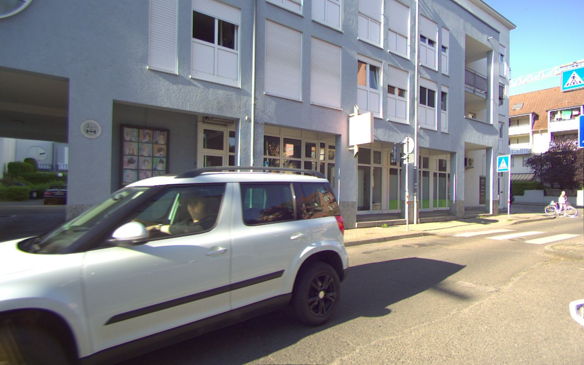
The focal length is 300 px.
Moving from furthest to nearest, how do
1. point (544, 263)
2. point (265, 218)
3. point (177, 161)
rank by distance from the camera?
point (177, 161), point (544, 263), point (265, 218)

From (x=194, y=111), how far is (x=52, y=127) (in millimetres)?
9379

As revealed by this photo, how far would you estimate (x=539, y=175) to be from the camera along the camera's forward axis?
117 feet

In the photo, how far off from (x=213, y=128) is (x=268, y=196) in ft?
24.3

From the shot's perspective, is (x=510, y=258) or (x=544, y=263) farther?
(x=510, y=258)

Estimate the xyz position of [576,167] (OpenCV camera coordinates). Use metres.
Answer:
(32.30, -1.94, 34.30)

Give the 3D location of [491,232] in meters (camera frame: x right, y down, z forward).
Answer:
(7.30, 1.70, 11.08)

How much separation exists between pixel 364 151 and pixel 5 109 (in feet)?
46.4

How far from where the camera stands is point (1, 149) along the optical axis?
2855 centimetres

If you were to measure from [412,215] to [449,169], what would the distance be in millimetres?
4211

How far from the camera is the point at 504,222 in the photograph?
48.4 feet

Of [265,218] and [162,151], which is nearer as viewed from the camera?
[265,218]

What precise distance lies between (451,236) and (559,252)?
3.58 meters

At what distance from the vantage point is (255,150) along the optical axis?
29.6 ft

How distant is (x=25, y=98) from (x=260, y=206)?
967 centimetres

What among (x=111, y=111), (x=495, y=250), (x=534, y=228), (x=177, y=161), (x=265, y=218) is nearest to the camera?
(x=265, y=218)

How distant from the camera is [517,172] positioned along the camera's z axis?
137 feet

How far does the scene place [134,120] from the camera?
343 inches

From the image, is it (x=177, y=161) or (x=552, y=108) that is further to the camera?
(x=552, y=108)

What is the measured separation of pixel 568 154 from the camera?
109ft

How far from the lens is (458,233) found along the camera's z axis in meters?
10.8

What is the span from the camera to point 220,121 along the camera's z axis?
367 inches

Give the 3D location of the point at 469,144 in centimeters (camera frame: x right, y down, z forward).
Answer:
(1013, -225, 1733)
